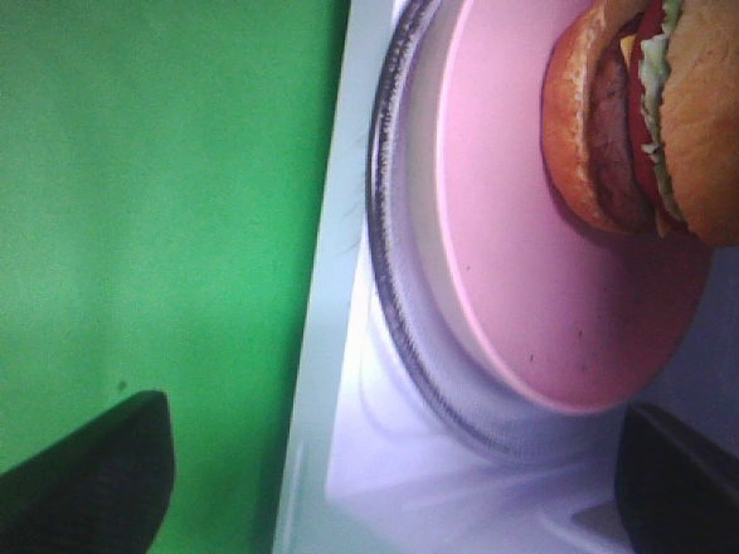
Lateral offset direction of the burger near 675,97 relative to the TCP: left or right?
right
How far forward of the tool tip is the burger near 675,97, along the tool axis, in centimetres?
13.2 cm
